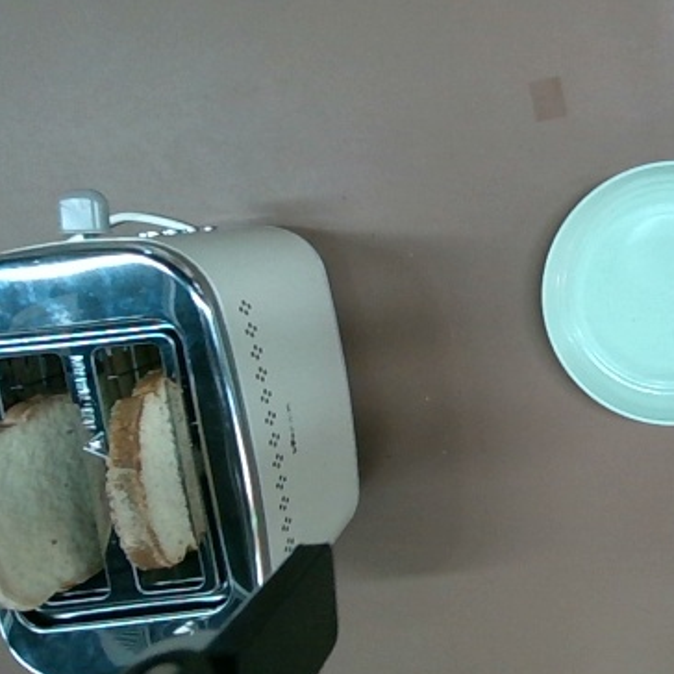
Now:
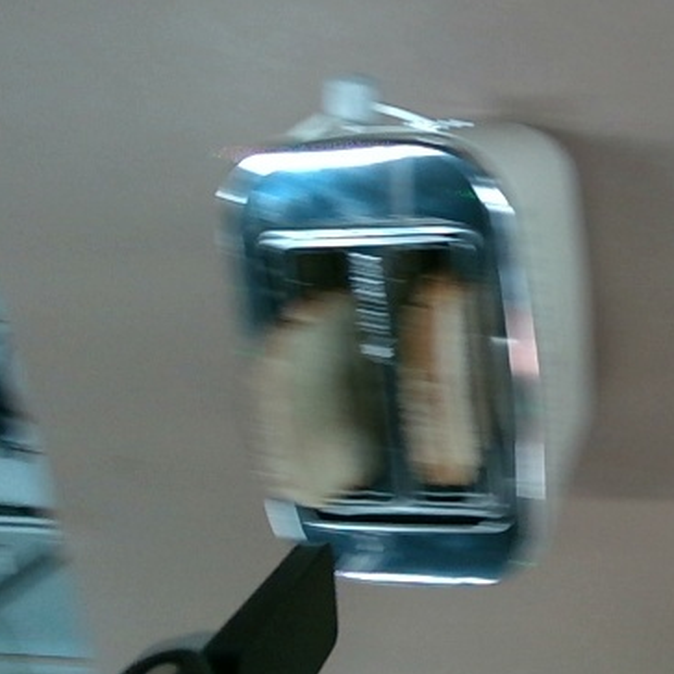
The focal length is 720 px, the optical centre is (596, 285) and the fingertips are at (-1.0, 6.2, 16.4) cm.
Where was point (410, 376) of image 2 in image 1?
[116, 465]
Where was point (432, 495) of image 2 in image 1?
[152, 584]
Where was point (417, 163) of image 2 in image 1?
[122, 269]
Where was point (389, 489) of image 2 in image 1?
[104, 584]
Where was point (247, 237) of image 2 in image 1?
out of view
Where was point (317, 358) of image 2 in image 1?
[25, 458]
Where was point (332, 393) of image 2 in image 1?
[43, 492]
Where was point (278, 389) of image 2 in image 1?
out of view
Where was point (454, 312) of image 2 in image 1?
[162, 402]
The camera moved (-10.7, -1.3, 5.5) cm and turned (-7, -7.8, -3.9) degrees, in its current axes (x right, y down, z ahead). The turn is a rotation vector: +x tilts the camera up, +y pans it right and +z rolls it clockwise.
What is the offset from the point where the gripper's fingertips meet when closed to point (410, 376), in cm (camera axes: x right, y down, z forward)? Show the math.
Same point in image 1: (116, 465)
Lens distortion: small
Without the rotation = (116, 465) rotated by (7, 7.8, 3.9) degrees = (247, 337)
Disparity in x = 247 - 410 = -163 px
Pixels from centre = 247 - 596 = -349 px
Depth = (focal length · move right - pixels from centre · move ahead) / disparity = (720 · (-10.7) - (-349) · 5.5) / (-163) = (-7704 - (-1919.5)) / (-163) = -5784.5 / (-163) = 35.5 cm
Right of the camera = (x - centre x) · depth / focal length = (410 - 596) · 35.5 / 720 = -9.2 cm
Down from the camera = (y - centre y) · depth / focal length = (376 - 285) · 35.5 / 720 = 4.5 cm
Offset = (right, down, depth) - fingertips = (-9.2, 4.5, 35.5) - (-1.0, 6.2, 16.4) = (-8.2, -1.7, 19.1) cm
If I closed now, would that point be between the fingertips? no
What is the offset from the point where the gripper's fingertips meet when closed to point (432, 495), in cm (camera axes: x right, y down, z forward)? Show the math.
Same point in image 1: (152, 584)
Lens distortion: small
Without the rotation = (152, 584) rotated by (7, 7.8, 3.9) degrees = (277, 445)
Disparity in x = 277 - 432 = -155 px
Pixels from centre = 277 - 596 = -319 px
Depth = (focal length · move right - pixels from centre · move ahead) / disparity = (720 · (-10.7) - (-319) · 5.5) / (-155) = (-7704 - (-1754.5)) / (-155) = -5949.5 / (-155) = 38.4 cm
Right of the camera = (x - centre x) · depth / focal length = (432 - 596) · 38.4 / 720 = -8.7 cm
Down from the camera = (y - centre y) · depth / focal length = (495 - 285) · 38.4 / 720 = 11.2 cm
Offset = (right, down, depth) - fingertips = (-8.7, 11.2, 38.4) - (-1.0, 6.2, 16.4) = (-7.7, 5.0, 22.0) cm
If I closed now, would that point be between the fingertips? no
